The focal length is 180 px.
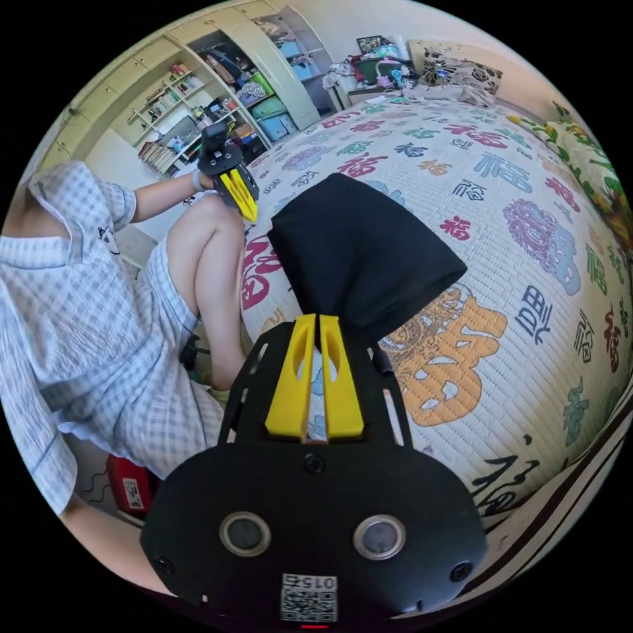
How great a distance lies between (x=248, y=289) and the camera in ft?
1.07

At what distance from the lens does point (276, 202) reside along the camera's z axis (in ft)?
1.27

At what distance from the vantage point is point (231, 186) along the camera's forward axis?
249 millimetres

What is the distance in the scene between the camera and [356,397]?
0.07 meters

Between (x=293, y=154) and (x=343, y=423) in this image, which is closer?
(x=343, y=423)

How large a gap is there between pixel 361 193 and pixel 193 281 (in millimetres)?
340

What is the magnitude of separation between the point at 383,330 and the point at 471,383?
4.27 inches

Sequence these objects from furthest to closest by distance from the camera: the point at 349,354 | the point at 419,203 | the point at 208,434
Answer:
1. the point at 419,203
2. the point at 208,434
3. the point at 349,354

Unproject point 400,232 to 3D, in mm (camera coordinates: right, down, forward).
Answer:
(100, -106, 195)

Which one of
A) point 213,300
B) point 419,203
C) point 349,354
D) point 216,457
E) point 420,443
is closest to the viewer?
point 216,457

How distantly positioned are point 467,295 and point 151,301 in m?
0.47

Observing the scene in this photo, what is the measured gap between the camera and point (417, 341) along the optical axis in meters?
0.18

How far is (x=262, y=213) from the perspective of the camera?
0.40 m

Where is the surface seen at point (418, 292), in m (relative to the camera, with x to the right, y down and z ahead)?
(0.105, -0.030, 0.173)

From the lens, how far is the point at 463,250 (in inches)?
7.05

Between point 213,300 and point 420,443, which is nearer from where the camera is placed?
point 420,443

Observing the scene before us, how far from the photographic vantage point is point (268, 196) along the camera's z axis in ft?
1.39

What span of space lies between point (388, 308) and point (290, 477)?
16.8cm

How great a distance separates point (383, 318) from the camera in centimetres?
18.4

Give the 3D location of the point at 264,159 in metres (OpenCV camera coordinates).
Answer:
(-0.232, -0.706, 0.611)

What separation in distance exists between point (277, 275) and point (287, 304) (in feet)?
0.21

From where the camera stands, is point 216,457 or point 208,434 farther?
point 208,434

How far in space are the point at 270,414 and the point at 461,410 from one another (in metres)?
0.18
